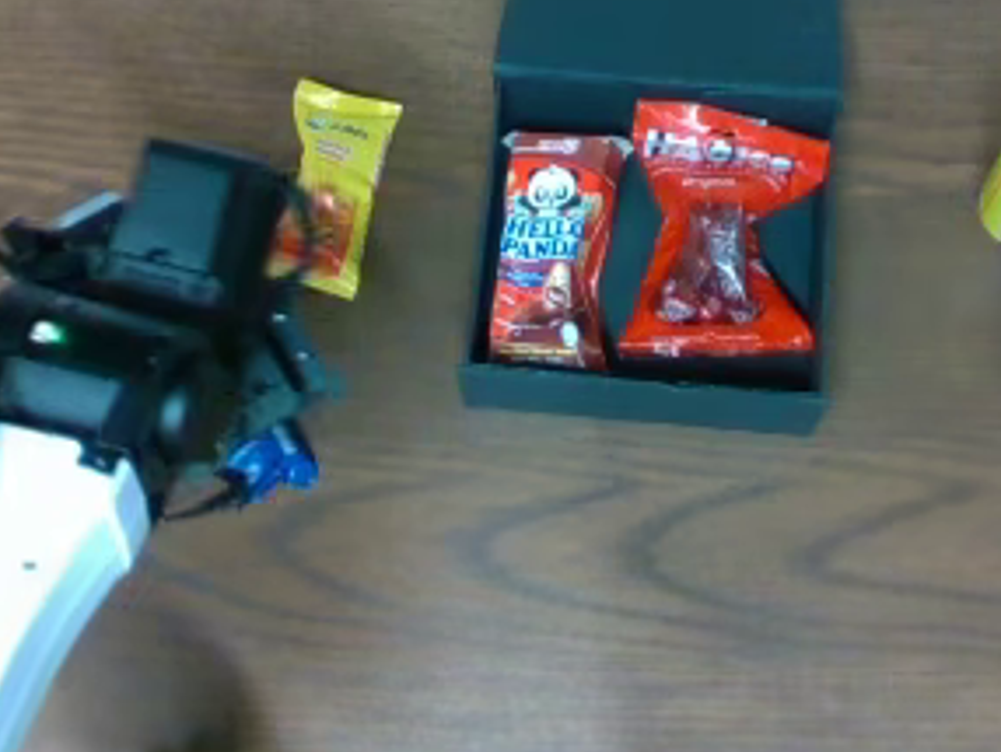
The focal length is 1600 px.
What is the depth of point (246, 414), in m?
0.71
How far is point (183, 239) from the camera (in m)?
0.59
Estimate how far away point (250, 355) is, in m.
0.71
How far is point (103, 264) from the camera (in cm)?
58.8
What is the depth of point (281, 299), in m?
0.74
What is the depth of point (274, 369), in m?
0.71
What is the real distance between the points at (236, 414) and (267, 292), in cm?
6.4
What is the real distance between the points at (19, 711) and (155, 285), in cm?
16.5
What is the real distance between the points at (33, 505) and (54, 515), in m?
0.008
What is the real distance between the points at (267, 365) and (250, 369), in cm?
0.8
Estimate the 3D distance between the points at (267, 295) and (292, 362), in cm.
3.4
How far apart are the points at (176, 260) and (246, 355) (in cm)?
13.0
